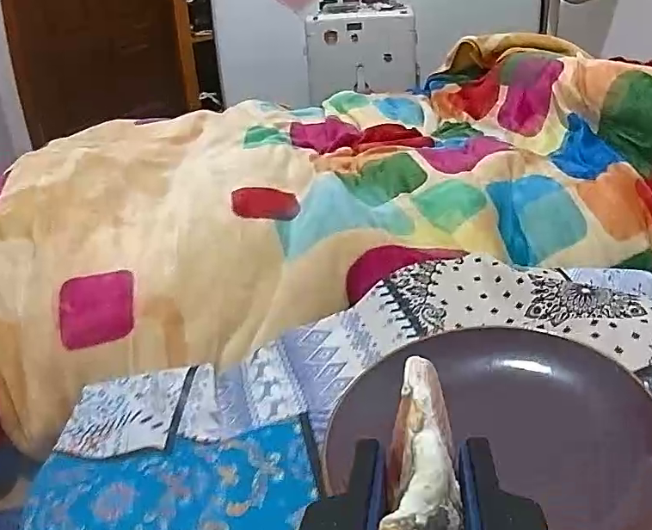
I'm wondering how far pixel [562, 293] is from pixel [45, 11]. Answer in metres. Answer: ~2.632 metres.
Quick one: depth of pixel [562, 293]? Answer in metres. Answer: ~0.407 metres.
Estimate depth: pixel [264, 309]. Answer in metres. Answer: ~0.505 metres.
Give me the depth of pixel [410, 140]. Answer in metres. Answer: ~0.910 metres.
From where the camera stands, is pixel [397, 46] or pixel [21, 315] closer? Answer: Pixel [21, 315].
Let me know the depth of pixel [45, 11]. Answer in metres. Answer: ~2.083 metres.
Let me know the depth of pixel [387, 284]. Answer in metres. Answer: ~0.465 metres.
In three-dimensional space, how far apart are pixel [21, 315] and pixel [410, 140]? Answer in metres. Answer: ~0.679 metres.
